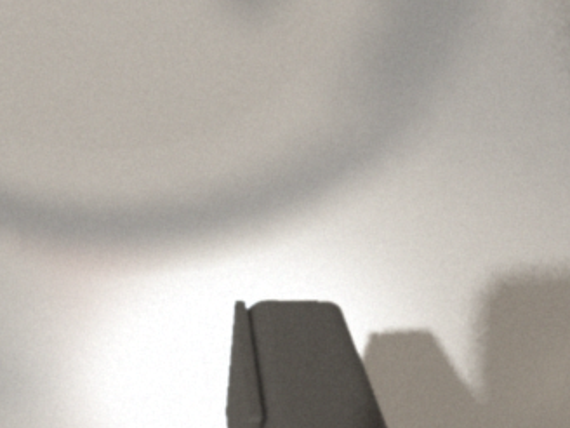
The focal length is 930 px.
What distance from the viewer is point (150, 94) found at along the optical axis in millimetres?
140

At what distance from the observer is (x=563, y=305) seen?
13.4cm

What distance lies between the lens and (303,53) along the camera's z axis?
0.138 m

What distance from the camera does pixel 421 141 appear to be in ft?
0.462

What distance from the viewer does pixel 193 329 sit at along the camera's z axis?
150 millimetres

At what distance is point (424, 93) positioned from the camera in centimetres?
13.9

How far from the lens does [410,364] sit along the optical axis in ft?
0.468

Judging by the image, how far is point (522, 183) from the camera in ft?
0.446
